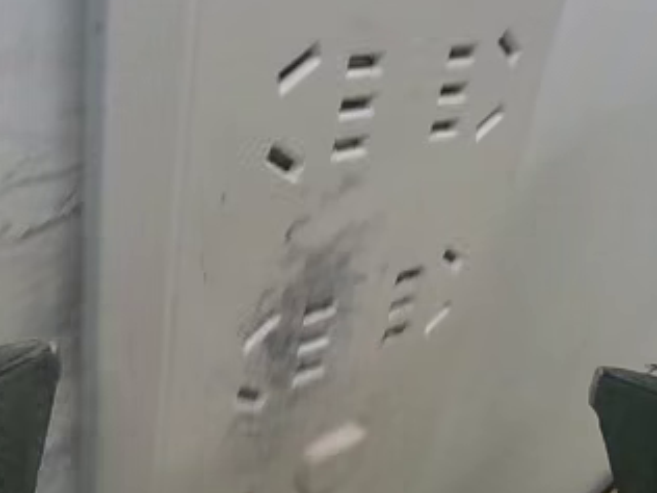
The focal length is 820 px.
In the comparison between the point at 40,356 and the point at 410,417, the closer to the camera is the point at 40,356.
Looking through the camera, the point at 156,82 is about 4.1 in away.
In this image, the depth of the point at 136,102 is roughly 4.1 in.
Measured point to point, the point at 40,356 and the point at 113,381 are 1.1 in apart.
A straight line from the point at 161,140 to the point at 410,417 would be 4.3 in long.
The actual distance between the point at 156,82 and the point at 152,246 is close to 0.9 in.
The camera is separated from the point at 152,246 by 4.5 in.
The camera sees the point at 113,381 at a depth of 5.0 in.
